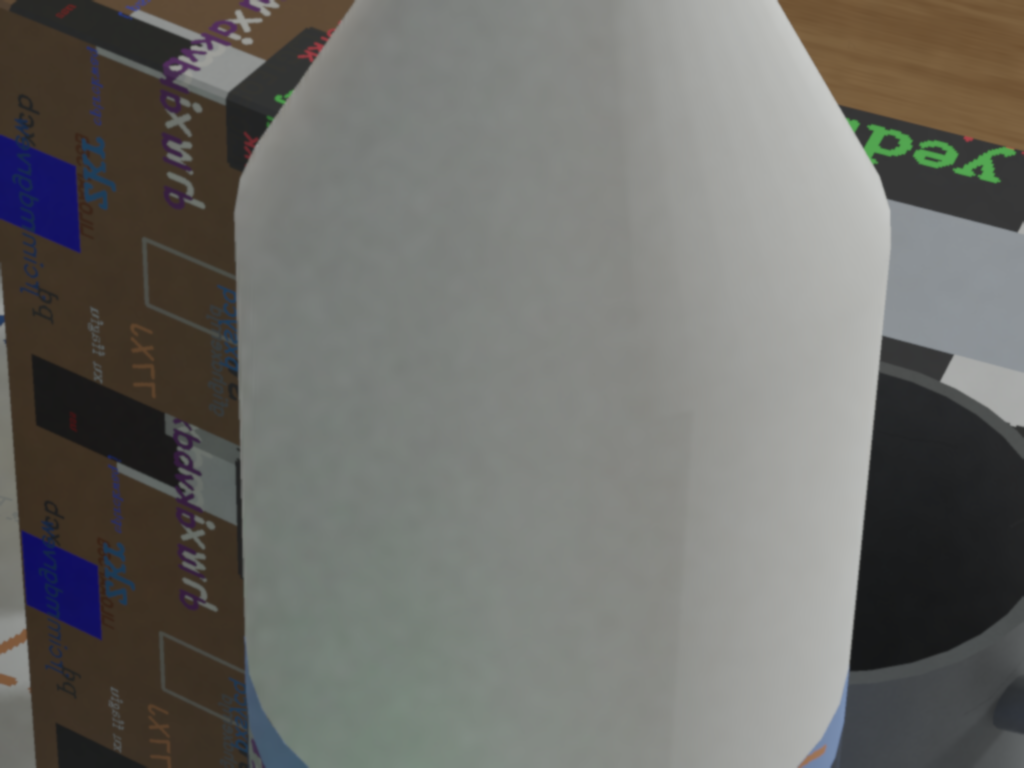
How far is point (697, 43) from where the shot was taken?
20.72 inches

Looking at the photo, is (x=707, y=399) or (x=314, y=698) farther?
(x=314, y=698)

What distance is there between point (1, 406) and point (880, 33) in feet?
1.246

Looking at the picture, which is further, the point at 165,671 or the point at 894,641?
the point at 894,641

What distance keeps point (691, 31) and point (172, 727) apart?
25.4 cm

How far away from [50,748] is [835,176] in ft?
0.882

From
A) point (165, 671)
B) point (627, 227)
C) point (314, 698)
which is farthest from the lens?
point (165, 671)

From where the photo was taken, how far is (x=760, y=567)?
559 mm

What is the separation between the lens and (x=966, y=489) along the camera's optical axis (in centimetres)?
75.8

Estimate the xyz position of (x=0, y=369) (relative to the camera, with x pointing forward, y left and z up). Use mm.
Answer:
(901, 110, 3)

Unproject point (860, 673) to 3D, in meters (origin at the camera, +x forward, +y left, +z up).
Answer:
(0.695, -0.058, -0.048)

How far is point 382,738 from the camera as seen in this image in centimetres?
57.5

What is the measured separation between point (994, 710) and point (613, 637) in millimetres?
174

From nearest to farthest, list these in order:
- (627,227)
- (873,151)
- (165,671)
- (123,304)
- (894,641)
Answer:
1. (627,227)
2. (123,304)
3. (165,671)
4. (894,641)
5. (873,151)

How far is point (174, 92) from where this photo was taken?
0.650 meters

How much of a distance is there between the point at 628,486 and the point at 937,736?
18.4 centimetres

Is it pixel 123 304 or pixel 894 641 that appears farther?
pixel 894 641

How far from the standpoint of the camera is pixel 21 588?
2.782 ft

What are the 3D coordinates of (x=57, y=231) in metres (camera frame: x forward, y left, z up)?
(0.685, 0.074, 0.025)

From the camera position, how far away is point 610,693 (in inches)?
22.10

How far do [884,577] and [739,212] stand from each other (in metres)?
0.262

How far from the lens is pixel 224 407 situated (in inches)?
26.98

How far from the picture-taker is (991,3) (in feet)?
3.833
